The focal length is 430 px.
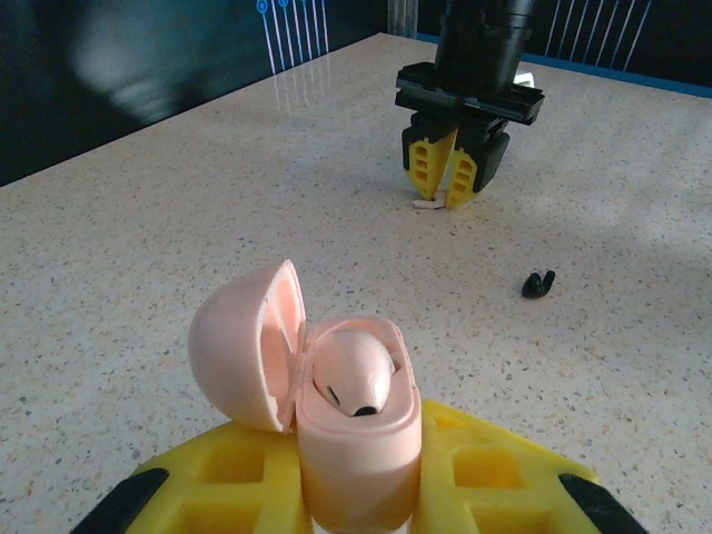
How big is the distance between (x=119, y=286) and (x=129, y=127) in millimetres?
264

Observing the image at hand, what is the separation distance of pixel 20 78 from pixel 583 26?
67.0 centimetres

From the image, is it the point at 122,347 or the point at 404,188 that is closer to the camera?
the point at 122,347

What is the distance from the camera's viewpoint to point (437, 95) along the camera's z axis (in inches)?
11.55

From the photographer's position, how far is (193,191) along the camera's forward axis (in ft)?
1.302

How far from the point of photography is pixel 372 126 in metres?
0.478

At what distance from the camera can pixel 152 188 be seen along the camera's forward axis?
0.403 m

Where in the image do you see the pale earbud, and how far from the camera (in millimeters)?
(427, 204), 359 millimeters

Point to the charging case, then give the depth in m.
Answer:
(358, 439), 0.060 m

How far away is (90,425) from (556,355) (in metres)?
0.264

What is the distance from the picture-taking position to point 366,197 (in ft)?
1.238

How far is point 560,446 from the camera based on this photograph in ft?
0.699

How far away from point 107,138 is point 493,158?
0.415 meters

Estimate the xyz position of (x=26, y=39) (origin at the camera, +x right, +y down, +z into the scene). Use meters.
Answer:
(-0.299, -0.206, 0.390)

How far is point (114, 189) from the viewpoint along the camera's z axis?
1.331 ft

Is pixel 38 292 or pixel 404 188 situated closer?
pixel 38 292

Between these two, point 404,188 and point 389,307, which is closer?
point 389,307

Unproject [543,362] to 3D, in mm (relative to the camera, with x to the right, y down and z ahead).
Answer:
(108, 55, 249)

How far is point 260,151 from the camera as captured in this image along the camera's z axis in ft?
1.465
